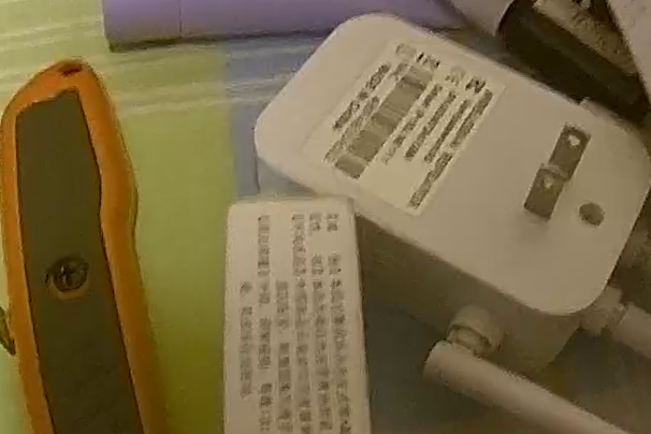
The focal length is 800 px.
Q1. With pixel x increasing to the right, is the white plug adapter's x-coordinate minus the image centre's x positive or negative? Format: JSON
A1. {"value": "positive"}

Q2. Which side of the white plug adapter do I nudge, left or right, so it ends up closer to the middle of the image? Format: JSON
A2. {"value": "right"}

